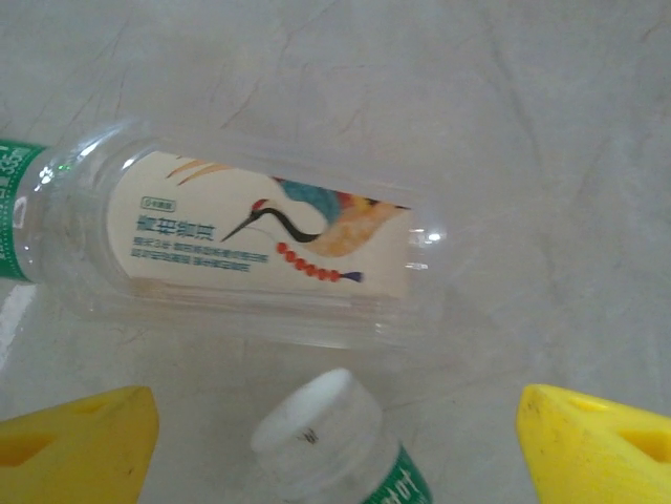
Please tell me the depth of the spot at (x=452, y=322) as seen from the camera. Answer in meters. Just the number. 0.177
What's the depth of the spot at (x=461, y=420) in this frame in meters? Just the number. 0.172
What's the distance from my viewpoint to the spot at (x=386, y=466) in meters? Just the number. 0.118
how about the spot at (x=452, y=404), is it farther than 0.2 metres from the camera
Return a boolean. False
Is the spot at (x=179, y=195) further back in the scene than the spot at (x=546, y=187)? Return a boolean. False
